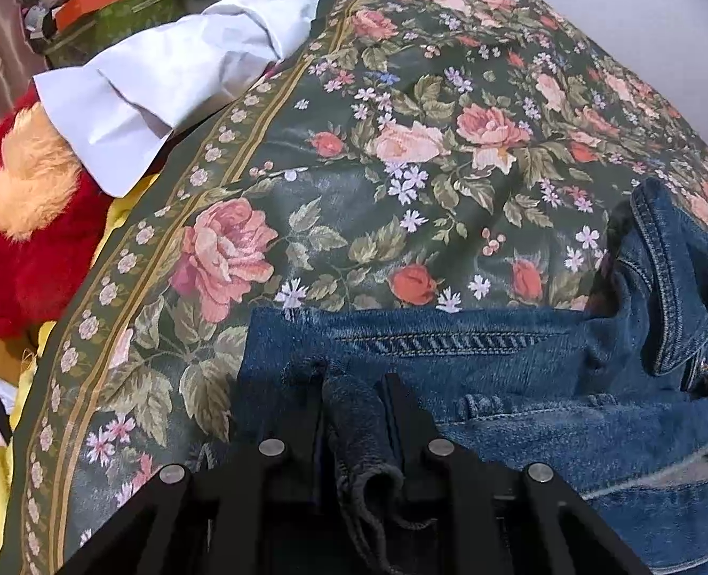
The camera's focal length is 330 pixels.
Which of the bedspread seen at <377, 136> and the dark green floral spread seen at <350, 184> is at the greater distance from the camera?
the bedspread
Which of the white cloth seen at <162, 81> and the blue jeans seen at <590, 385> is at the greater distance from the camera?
the white cloth
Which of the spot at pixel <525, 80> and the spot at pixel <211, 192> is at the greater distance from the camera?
the spot at pixel <525, 80>
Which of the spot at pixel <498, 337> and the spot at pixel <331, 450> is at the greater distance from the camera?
the spot at pixel <498, 337>
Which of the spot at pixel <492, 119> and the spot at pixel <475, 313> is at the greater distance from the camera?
the spot at pixel <492, 119>
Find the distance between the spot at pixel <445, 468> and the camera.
0.067 meters
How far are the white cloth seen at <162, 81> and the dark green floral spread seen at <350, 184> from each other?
0.215 meters
